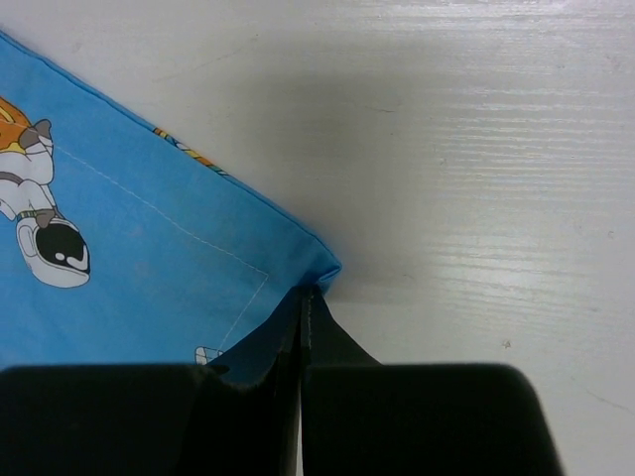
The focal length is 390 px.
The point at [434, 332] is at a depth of 14.6 cm.
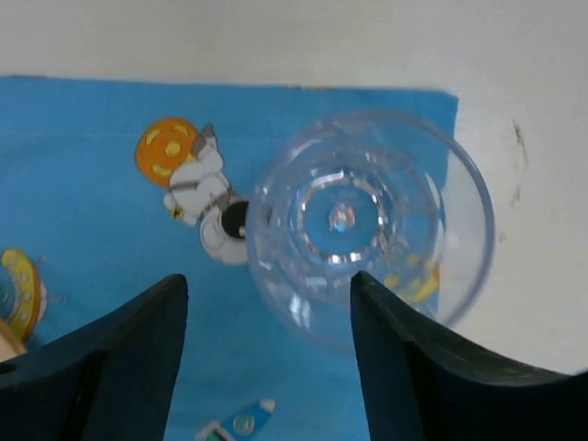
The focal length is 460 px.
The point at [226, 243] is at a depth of 23.8 cm.
